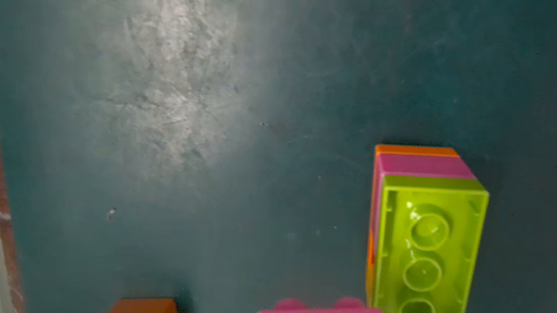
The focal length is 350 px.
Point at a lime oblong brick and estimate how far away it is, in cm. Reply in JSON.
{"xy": [431, 217], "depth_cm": 11.7}
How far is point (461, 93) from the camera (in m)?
0.141
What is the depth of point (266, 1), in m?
0.136
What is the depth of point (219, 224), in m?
0.171
